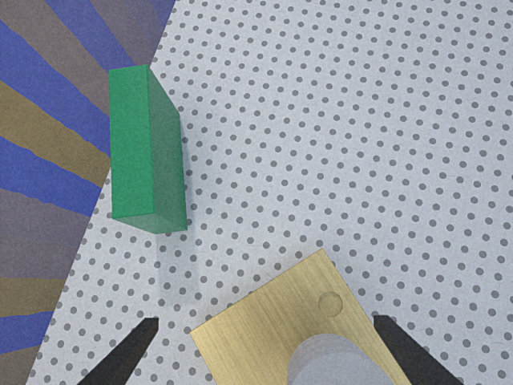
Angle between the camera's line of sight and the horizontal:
76°
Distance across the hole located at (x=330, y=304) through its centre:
1.6 cm
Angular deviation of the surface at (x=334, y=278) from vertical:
90°
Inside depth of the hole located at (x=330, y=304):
0.4 cm
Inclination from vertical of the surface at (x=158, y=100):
0°
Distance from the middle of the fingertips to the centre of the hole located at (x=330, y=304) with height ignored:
3.6 cm
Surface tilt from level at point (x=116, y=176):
0°
